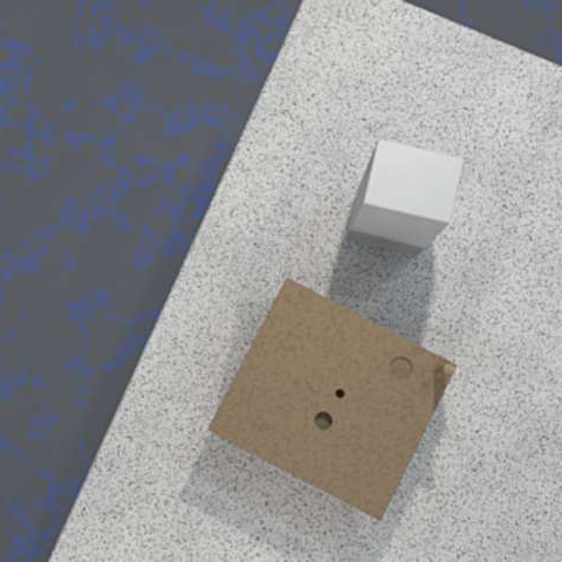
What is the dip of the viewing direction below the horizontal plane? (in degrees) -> 82 deg
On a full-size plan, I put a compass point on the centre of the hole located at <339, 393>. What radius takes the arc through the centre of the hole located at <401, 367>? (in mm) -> 52 millimeters
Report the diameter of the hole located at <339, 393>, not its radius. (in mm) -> 7 millimeters
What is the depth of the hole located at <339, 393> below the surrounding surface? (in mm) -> 11 millimeters
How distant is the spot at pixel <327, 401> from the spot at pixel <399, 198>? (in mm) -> 170 millimeters
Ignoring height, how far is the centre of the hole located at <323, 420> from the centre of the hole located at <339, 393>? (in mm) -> 24 millimeters
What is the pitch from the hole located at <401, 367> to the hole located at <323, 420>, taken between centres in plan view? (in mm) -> 73 millimeters
